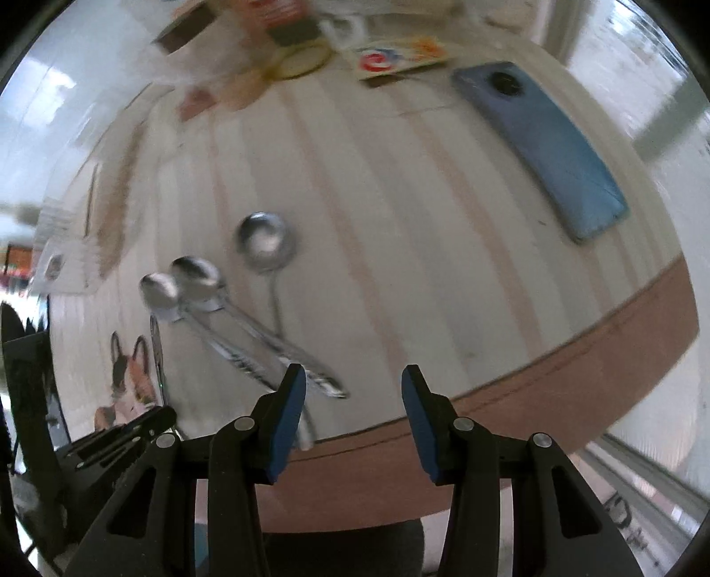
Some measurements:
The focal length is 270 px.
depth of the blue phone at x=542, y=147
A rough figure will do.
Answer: About 140 millimeters from the camera.
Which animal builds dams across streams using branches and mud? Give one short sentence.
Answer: Beavers build dams across streams using branches and mud.
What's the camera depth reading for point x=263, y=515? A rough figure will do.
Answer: Estimated at 170 millimeters.
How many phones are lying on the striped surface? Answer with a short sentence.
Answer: There is one phone lying on the striped surface.
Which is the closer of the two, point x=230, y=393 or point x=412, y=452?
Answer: Point x=412, y=452, it seems.
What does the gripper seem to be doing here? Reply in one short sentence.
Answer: It seems to be getting ready to pick up or sort the cutlery on the table.
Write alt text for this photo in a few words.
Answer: Robot gripper over cutlery on a striped tabletop
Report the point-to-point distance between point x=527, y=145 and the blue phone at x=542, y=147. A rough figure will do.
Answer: Best guess: 13 millimeters.
